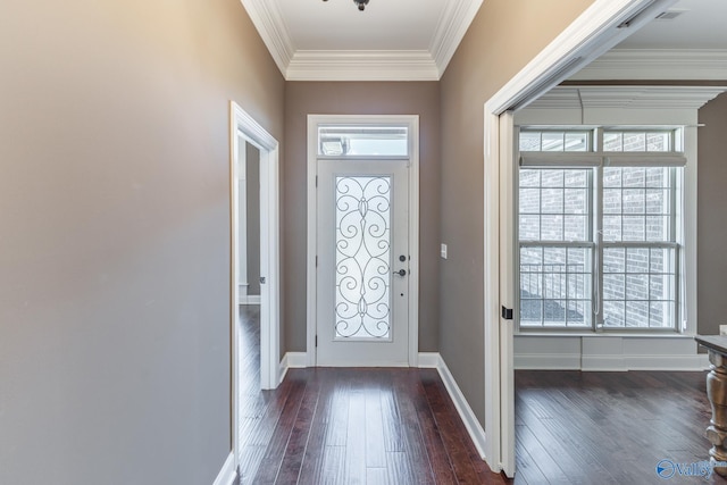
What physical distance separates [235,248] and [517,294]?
279 cm

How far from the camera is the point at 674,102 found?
10.5 ft

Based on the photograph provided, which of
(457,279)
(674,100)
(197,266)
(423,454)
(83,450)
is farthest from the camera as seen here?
(674,100)

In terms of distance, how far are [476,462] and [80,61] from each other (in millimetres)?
2572

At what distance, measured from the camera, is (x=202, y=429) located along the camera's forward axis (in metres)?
1.58

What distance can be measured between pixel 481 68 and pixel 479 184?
0.75 m

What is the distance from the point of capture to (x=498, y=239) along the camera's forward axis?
1960 millimetres

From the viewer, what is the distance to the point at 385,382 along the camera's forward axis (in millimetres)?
3064

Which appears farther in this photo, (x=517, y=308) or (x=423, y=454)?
(x=517, y=308)

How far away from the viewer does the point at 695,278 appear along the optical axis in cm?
329

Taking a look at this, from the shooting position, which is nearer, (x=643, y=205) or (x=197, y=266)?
(x=197, y=266)

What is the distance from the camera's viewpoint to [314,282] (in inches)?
133

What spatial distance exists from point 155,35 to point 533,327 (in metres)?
3.73

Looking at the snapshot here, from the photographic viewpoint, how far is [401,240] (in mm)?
3383

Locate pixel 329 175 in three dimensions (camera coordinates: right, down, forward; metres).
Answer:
(-0.34, -0.68, 3.36)

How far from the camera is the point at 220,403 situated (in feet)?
5.82

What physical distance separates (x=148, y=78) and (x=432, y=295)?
288 cm

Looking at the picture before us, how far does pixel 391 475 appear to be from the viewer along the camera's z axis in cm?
192

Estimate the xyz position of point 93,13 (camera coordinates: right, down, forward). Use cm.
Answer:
(-75, -64, 92)

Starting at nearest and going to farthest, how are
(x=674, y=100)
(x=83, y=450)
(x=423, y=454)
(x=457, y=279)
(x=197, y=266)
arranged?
1. (x=83, y=450)
2. (x=197, y=266)
3. (x=423, y=454)
4. (x=457, y=279)
5. (x=674, y=100)

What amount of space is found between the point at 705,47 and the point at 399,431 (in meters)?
4.21

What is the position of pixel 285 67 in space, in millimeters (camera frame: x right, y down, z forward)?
(-751, -1689, 3211)

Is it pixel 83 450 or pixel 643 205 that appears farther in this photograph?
pixel 643 205
